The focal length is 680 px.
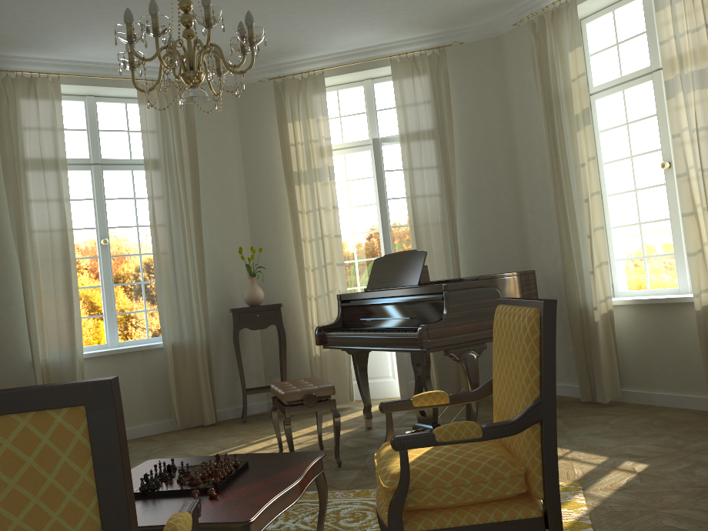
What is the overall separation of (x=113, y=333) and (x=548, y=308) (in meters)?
5.44

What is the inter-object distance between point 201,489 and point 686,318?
409 cm

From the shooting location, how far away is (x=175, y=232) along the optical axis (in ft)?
22.0

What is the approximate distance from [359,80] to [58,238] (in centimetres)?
343

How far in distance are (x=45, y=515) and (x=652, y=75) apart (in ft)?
18.7

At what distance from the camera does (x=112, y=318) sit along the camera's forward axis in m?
6.78

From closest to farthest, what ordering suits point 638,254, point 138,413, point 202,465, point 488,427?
1. point 488,427
2. point 202,465
3. point 638,254
4. point 138,413

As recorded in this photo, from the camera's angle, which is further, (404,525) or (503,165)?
(503,165)

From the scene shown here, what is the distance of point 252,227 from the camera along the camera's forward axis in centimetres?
728

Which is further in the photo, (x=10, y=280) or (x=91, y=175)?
(x=91, y=175)

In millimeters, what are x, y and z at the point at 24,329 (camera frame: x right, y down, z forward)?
(-2943, 573, 6113)

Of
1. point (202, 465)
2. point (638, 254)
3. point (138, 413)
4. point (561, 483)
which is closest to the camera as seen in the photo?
point (202, 465)

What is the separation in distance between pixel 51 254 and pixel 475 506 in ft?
16.4

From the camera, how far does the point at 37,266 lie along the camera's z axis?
239 inches

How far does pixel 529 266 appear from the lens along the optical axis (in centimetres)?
654

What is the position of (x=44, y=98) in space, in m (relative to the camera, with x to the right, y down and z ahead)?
(-2.81, -1.52, 6.19)

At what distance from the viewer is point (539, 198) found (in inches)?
251

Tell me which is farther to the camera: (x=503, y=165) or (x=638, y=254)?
(x=503, y=165)

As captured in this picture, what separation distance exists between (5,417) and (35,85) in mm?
5721

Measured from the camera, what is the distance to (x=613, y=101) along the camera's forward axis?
5967 mm

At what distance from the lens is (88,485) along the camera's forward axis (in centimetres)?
122

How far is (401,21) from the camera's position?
631cm

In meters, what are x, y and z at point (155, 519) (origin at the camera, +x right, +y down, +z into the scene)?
(-0.67, 0.86, 2.31)
